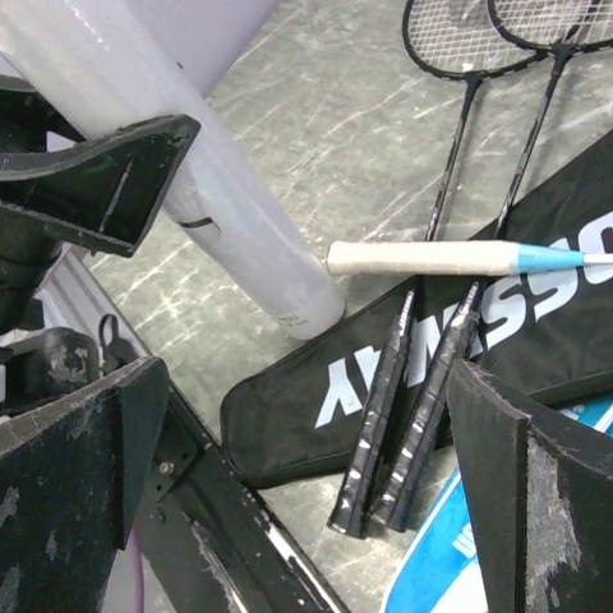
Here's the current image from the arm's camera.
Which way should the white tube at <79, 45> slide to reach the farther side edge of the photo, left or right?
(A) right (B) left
A
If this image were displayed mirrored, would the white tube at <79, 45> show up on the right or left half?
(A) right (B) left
A
